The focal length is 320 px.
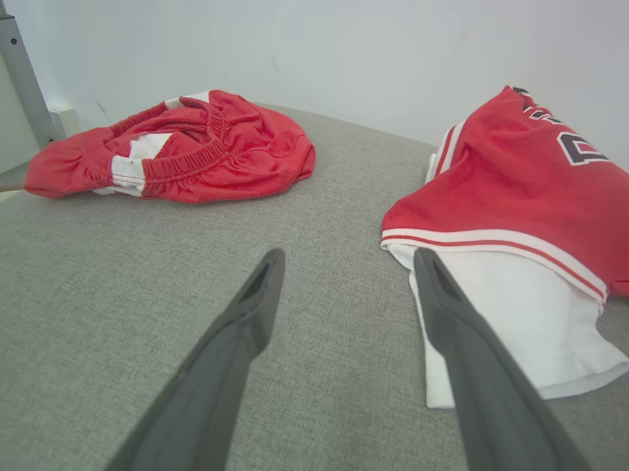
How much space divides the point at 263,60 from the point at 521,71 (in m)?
0.47

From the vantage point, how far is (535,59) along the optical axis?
19.46 inches

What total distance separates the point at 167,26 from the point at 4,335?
0.70m

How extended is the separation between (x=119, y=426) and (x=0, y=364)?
0.269 feet

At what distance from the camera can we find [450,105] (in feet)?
1.88

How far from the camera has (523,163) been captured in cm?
21.6

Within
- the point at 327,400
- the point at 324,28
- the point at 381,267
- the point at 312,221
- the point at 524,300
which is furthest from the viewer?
the point at 324,28

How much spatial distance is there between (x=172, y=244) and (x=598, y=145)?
69.1cm

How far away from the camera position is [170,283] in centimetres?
21.5

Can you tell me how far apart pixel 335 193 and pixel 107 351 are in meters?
0.20

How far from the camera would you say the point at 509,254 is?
206 mm

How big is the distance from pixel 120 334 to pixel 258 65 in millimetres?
615

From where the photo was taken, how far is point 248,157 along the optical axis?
0.32 m

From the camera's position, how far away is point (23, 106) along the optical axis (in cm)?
74.4

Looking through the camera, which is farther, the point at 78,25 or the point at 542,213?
the point at 78,25

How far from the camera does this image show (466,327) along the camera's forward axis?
7.3 centimetres

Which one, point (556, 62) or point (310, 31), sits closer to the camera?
point (556, 62)

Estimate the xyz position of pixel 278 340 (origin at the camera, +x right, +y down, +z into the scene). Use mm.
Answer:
(-21, 62, 189)

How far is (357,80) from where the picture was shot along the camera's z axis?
1.997 feet

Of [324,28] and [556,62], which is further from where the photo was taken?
[324,28]

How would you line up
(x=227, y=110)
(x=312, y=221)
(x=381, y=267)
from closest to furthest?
1. (x=381, y=267)
2. (x=312, y=221)
3. (x=227, y=110)

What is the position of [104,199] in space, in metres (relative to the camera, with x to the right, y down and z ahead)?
(-0.172, -0.029, 0.276)

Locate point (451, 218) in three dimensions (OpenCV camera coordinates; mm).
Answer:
(103, -13, 232)
